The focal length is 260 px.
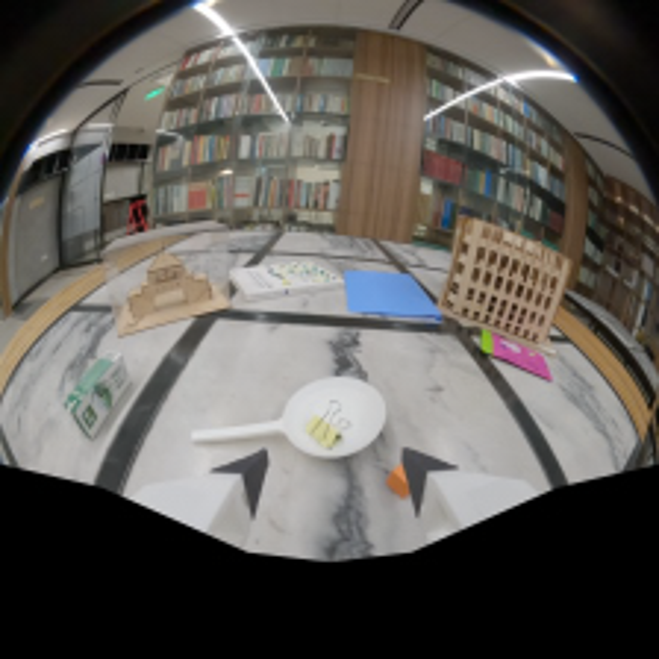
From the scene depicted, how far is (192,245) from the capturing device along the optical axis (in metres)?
0.476

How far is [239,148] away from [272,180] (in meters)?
0.482

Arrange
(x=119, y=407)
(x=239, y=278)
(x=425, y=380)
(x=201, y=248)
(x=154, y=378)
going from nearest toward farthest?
(x=119, y=407) → (x=154, y=378) → (x=425, y=380) → (x=201, y=248) → (x=239, y=278)

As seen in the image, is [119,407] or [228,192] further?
[228,192]

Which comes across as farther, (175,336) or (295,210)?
(295,210)

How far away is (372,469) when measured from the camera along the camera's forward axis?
0.249 metres

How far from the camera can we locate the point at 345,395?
1.016 ft

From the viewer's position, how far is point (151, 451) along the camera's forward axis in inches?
8.60

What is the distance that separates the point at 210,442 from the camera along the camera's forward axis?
252 mm

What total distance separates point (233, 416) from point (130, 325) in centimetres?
35.3

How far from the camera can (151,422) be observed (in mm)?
255

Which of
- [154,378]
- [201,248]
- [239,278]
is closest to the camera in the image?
[154,378]

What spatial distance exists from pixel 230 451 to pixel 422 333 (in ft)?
1.444

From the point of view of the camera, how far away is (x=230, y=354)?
0.405m

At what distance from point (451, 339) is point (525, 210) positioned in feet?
9.267

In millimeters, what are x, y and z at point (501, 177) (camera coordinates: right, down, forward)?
(1814, -1621, 1857)

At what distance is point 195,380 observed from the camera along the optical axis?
0.339 meters

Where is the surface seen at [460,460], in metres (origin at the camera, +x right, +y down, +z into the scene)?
(0.160, 0.158, 0.256)

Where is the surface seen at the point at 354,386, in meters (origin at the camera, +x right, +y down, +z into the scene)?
(0.031, 0.069, 0.314)

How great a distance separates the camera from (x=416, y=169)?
1866 mm

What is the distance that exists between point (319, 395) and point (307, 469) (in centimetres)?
9.4

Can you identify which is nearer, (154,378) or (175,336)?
(154,378)

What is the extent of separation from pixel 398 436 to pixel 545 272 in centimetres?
57.3
